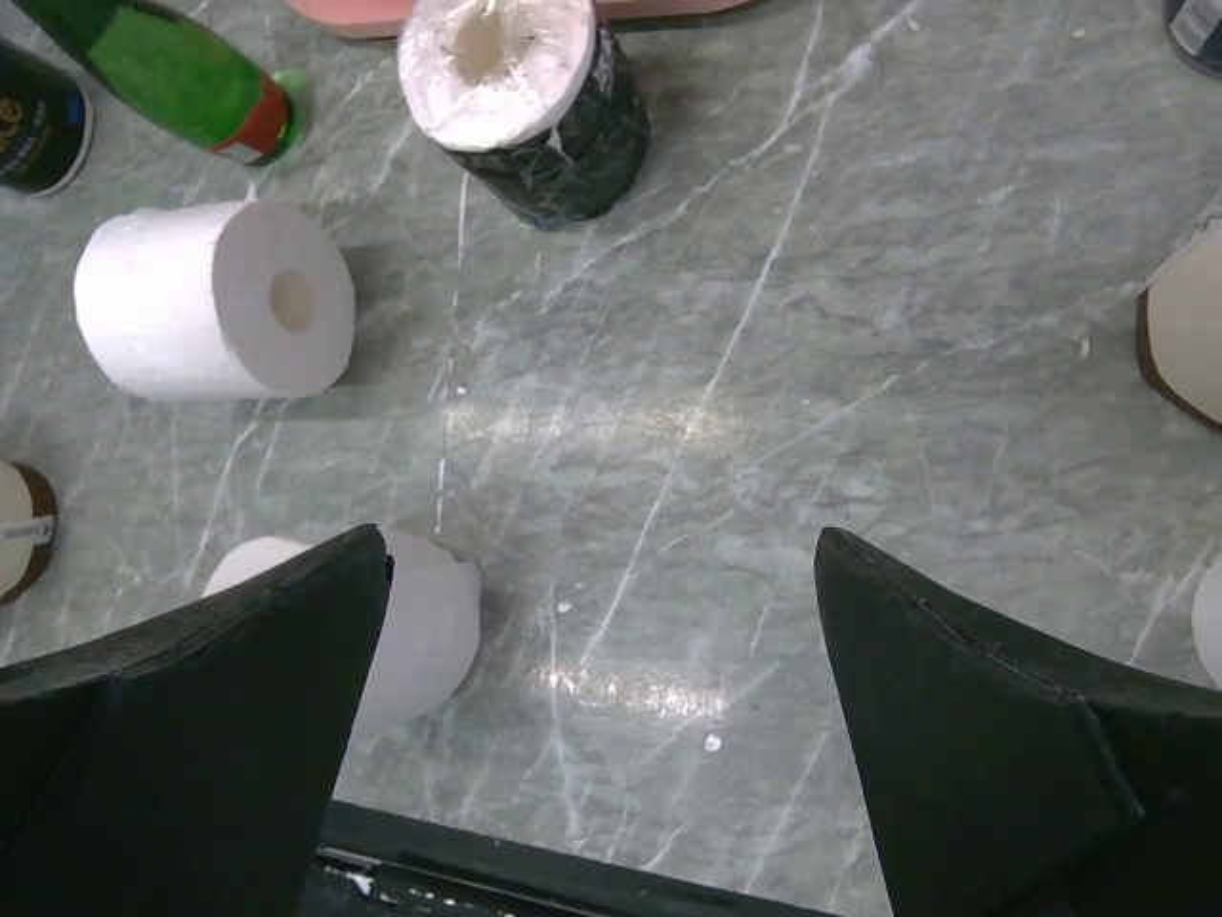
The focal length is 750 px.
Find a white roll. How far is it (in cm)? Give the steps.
Pixel: (218, 300)
Edges: (214, 205), (214, 398)
Size in pixels = 398 - 205 = 193 px
True size ≈ 10.6 cm
Depth = focal length · true size / size in pixels = 750 · 10.6 / 193 = 41.2 cm
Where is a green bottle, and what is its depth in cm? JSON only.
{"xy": [172, 67], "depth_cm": 42.6}
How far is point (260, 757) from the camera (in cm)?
9.9
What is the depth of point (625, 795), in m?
0.40
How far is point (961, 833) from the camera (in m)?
0.09
